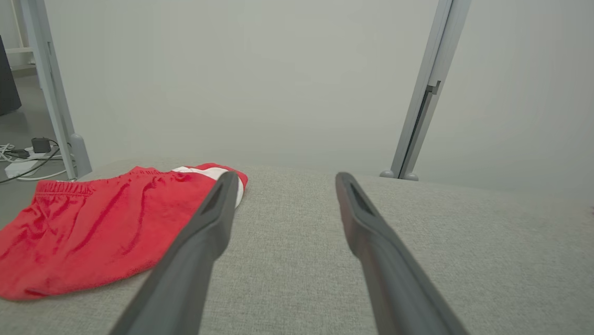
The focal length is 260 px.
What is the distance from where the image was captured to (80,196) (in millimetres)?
276

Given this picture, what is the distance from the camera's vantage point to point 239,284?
0.229 meters

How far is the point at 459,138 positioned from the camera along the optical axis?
27.22 inches

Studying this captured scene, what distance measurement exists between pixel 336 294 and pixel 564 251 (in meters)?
0.298

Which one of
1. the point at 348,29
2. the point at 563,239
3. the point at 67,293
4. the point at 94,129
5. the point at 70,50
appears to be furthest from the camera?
the point at 94,129

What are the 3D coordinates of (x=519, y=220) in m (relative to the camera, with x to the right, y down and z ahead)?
(0.316, 0.075, 0.356)

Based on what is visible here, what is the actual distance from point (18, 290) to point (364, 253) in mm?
280

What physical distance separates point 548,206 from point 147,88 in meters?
0.920

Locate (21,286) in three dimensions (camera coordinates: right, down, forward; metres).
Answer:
(-0.221, 0.096, 0.193)

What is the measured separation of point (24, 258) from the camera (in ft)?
0.736

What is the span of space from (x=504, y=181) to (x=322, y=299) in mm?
783

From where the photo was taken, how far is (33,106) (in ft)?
5.321

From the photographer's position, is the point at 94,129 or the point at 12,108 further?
the point at 12,108

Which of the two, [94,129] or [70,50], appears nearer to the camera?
[70,50]

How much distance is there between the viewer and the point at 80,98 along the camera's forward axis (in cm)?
72.4

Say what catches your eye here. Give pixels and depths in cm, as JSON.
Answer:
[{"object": "red shorts", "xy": [91, 227], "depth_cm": 23.8}]

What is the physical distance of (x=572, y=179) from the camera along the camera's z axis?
0.714 meters

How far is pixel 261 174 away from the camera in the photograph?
425 millimetres
